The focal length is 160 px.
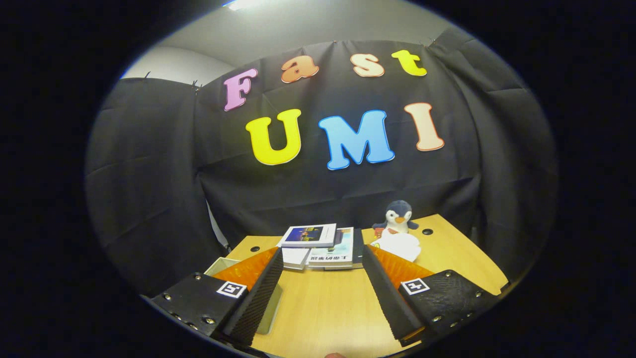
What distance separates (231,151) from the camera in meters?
0.84

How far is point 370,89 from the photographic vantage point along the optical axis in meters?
0.67

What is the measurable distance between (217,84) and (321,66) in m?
0.73

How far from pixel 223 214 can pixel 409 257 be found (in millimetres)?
1089

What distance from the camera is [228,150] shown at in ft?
2.77

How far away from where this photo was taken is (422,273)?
8.0 centimetres

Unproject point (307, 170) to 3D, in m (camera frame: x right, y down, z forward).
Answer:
(-0.076, -0.089, 0.827)

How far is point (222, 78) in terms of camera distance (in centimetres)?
72.6

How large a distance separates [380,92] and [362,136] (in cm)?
29.8

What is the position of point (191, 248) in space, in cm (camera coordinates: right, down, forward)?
(-82.8, 45.8, 69.5)

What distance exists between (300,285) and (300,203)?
51.3 centimetres

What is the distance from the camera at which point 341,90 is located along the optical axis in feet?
2.28

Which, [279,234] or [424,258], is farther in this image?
[279,234]

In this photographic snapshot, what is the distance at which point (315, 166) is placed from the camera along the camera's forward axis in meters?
0.82

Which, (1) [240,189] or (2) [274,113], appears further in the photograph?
(1) [240,189]

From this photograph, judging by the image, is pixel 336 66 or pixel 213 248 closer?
pixel 336 66

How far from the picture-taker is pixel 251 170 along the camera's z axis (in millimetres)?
861

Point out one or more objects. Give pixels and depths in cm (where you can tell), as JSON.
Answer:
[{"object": "plush penguin", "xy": [397, 216], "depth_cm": 53.2}, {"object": "light wooden table", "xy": [322, 309]}, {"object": "pale box", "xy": [271, 309]}]
